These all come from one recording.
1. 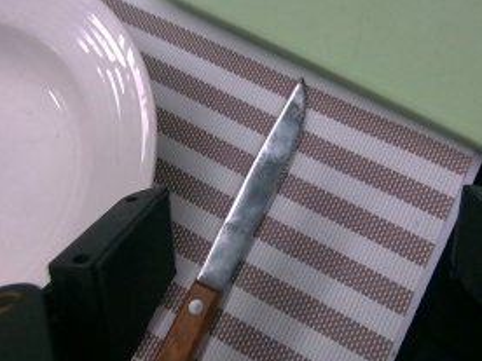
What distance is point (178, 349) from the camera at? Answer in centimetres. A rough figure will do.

16

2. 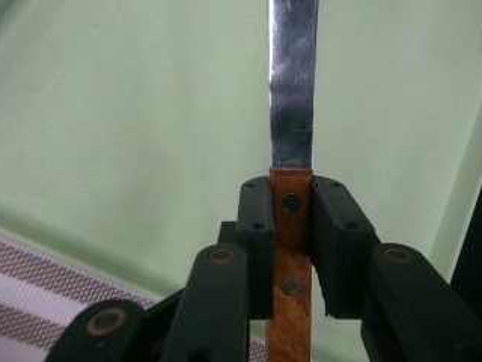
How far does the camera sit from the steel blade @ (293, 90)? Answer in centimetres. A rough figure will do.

9

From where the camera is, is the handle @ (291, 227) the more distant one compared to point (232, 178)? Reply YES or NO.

NO

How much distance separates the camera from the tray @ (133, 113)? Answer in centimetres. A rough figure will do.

16

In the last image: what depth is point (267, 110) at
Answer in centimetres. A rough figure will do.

18

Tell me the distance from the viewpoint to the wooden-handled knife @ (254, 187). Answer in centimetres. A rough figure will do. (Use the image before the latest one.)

18

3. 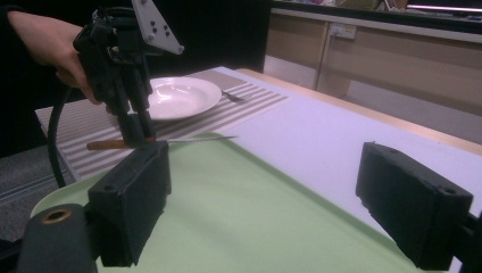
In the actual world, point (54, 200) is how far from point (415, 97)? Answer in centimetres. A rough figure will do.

132

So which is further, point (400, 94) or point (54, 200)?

point (400, 94)

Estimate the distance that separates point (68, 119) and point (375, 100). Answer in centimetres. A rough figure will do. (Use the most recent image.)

128

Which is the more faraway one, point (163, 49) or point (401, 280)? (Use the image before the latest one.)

point (163, 49)

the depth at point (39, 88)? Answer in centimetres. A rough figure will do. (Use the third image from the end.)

20

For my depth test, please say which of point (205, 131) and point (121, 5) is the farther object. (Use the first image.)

point (121, 5)

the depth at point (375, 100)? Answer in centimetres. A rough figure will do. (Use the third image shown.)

124

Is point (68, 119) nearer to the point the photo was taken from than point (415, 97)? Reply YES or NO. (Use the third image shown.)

YES

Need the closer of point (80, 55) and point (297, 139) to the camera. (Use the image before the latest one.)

point (297, 139)

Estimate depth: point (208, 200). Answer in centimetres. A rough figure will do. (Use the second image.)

17

